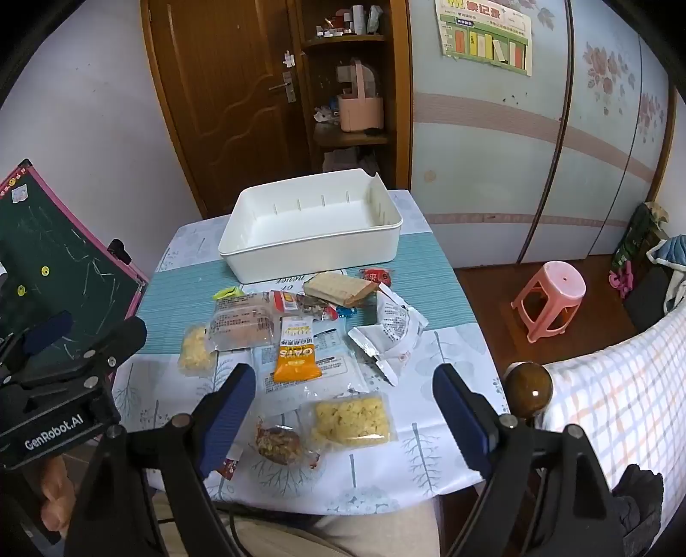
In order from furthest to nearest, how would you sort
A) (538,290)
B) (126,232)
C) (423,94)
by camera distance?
(538,290), (126,232), (423,94)

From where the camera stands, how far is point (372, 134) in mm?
883

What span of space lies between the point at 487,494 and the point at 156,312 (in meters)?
0.58

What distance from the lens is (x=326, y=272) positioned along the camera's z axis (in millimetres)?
453

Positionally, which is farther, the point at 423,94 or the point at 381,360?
the point at 423,94

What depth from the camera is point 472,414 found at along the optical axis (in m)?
0.07

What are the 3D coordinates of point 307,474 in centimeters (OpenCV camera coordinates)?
(-4.3, 21.2, 25.6)

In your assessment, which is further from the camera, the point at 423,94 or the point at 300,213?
the point at 423,94

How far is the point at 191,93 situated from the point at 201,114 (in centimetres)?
16.0

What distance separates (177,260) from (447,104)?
984 millimetres

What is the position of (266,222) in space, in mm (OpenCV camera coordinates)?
(-185, -176, 597)

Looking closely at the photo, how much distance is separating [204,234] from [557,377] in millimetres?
925

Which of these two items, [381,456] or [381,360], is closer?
[381,456]

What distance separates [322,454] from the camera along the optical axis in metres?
0.27

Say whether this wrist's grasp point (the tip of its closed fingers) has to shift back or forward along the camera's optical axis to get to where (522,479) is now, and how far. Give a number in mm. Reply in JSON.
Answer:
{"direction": "back", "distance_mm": 85}

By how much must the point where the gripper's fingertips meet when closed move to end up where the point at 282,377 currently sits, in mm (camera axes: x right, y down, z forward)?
(-70, 56, 149)

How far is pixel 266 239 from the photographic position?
0.55 m

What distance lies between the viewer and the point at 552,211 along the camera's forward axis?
1.03 m

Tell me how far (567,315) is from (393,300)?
121.2 centimetres

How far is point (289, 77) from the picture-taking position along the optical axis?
1.02 metres

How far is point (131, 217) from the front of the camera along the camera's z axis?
3.050ft

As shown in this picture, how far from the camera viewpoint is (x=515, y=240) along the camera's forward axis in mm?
1185

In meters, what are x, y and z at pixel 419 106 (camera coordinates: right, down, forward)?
(0.262, -0.652, 0.704)

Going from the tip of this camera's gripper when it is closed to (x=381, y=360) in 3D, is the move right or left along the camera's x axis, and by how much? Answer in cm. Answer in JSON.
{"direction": "right", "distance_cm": 4.6}

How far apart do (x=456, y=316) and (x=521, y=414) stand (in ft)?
0.81

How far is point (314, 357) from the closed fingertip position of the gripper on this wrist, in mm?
172

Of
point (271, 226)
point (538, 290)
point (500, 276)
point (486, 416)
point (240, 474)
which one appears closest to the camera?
point (486, 416)
